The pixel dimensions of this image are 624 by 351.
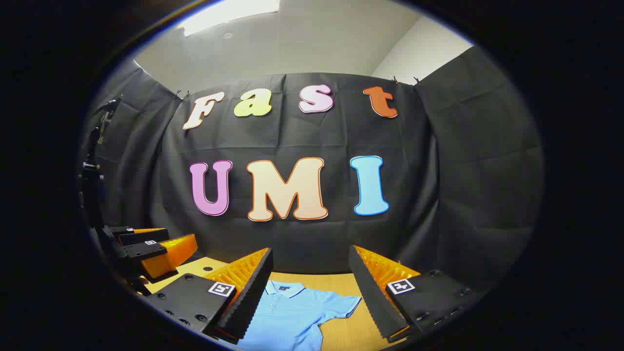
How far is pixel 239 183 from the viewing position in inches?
26.46

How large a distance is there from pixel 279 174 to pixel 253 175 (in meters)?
0.12

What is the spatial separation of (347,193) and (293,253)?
15.92 inches

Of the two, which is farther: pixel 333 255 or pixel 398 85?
pixel 398 85

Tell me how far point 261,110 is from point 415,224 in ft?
3.56

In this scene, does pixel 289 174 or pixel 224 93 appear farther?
pixel 224 93

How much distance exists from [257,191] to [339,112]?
623 millimetres

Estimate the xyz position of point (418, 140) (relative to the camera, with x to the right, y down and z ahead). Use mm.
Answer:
(615, -256, 724)

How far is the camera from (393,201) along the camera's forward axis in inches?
26.09

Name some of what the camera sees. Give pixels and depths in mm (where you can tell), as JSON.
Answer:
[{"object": "shirt", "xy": [287, 317]}, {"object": "collar", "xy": [285, 287], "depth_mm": 495}, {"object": "table", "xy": [351, 331]}]

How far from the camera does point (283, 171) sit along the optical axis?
0.70 m

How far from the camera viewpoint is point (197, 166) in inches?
25.71

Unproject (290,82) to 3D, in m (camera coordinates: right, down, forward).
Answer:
(-0.140, -0.710, 0.815)

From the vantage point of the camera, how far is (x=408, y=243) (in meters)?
0.65

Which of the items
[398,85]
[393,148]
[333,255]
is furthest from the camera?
[398,85]

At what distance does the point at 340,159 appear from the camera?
2.333 ft

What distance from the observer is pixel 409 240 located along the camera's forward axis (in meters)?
0.65

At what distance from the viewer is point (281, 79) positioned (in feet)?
2.63
